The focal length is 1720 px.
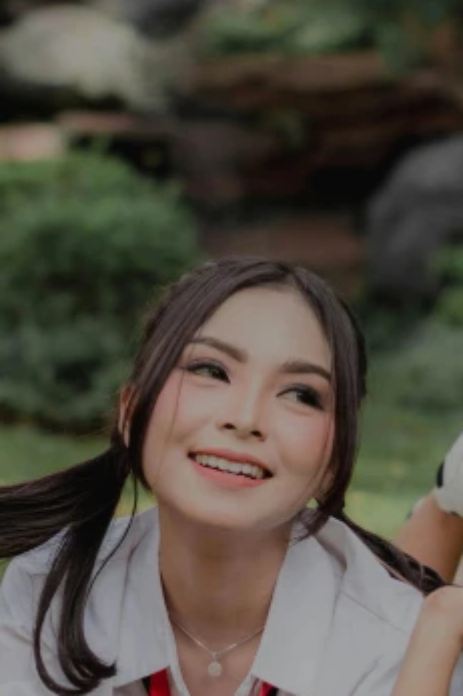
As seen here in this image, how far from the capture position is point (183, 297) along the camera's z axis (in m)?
2.54

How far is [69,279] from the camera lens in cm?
1057

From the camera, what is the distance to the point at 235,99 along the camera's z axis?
14257mm

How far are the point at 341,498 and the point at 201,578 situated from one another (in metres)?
0.25

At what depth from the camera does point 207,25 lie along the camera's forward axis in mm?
14417

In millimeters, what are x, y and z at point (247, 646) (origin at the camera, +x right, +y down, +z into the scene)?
(24, 455, 2602)

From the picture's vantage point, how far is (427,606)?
7.81ft

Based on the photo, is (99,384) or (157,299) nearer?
(157,299)

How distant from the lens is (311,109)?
14164 millimetres

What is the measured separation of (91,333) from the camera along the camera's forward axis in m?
10.3

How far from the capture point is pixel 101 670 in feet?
8.29

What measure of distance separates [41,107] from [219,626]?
480 inches

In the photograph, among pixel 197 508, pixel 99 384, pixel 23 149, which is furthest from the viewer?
pixel 23 149

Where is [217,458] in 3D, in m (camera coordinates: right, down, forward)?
(-0.02, 0.15, 2.41)

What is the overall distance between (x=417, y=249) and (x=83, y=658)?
37.1 feet

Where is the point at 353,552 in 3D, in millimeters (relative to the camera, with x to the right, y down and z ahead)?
(191, 319, 2673)

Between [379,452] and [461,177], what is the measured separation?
16.7 ft

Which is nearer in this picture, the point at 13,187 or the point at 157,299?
the point at 157,299

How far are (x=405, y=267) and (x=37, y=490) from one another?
11.3 meters

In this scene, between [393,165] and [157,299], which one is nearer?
[157,299]

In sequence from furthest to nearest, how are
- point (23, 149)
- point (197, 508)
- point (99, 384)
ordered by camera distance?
point (23, 149) → point (99, 384) → point (197, 508)

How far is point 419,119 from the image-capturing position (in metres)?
14.3

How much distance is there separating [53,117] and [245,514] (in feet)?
40.6
